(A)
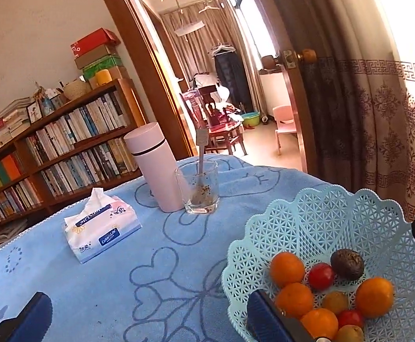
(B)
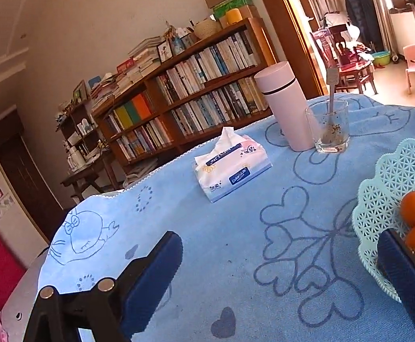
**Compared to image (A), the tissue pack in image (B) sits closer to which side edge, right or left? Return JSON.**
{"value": "right"}

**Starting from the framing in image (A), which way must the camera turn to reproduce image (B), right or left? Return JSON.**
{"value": "left"}

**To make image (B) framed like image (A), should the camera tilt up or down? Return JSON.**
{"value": "up"}

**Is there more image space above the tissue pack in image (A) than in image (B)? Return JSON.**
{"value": "yes"}

